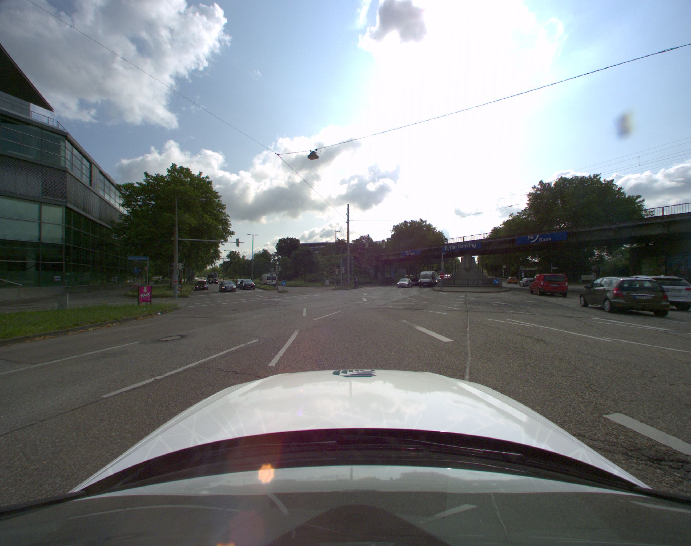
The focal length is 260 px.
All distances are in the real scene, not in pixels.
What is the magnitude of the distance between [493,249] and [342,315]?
31.4 m

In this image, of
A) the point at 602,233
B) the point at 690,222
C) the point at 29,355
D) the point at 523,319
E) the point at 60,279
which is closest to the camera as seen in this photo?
the point at 29,355

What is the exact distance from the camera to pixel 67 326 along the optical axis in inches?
411

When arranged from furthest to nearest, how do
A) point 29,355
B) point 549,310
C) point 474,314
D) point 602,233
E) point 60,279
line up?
point 60,279
point 602,233
point 549,310
point 474,314
point 29,355

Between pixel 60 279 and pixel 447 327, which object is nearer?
pixel 447 327

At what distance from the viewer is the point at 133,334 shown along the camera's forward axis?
9.99 m

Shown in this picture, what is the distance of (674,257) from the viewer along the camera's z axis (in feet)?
75.0

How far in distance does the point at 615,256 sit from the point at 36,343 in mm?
58700

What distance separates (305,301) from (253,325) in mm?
12940

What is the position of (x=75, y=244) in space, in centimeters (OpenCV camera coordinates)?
(-3520, -342, 3305)

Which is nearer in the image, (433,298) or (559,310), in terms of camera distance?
(559,310)

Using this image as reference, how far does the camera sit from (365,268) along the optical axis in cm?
5992

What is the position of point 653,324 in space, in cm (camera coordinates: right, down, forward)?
(1074, 184, 917)

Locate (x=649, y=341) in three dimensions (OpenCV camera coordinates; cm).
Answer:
(713, 164, 617)

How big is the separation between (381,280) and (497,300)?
37438mm

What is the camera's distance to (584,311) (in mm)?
12715

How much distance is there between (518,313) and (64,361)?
51.2 ft

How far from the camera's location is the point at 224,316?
1462 centimetres

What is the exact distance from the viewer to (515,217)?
66093 millimetres

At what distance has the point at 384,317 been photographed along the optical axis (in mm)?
10711

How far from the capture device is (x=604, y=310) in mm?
11361

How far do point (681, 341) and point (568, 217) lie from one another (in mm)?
59484

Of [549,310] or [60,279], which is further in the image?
[60,279]
